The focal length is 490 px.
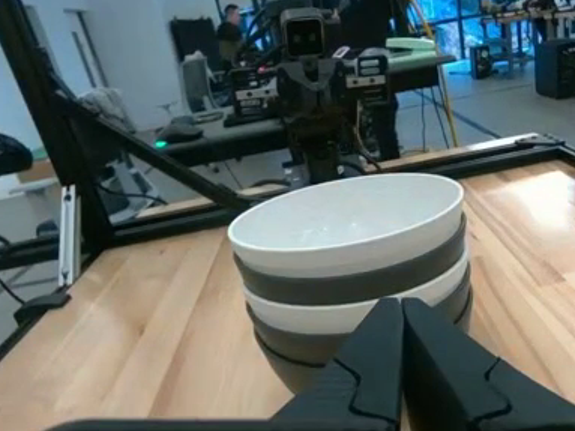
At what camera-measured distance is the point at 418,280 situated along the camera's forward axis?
25.9 cm

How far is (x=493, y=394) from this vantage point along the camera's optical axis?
0.060 meters

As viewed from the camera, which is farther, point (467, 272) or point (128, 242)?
point (128, 242)

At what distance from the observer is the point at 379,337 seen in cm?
8.1

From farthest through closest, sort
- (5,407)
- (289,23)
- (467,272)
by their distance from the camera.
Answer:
1. (289,23)
2. (5,407)
3. (467,272)

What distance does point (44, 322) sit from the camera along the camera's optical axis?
612 millimetres

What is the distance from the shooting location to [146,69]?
5194 millimetres

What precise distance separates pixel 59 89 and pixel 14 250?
283 mm

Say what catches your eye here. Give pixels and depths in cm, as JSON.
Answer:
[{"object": "bowls", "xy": [350, 253], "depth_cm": 24.7}]

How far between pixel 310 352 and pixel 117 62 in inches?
212.14

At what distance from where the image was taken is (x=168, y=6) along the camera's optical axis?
198.67 inches

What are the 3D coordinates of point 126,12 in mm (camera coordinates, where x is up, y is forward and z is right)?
(1952, 5026, -1513)

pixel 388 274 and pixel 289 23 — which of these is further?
pixel 289 23

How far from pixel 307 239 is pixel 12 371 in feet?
1.156

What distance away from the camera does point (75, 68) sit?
5059 mm

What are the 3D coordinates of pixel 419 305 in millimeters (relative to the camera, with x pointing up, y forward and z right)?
(-19, 97, 27)

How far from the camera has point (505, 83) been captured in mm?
5492

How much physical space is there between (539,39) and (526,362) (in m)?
5.764
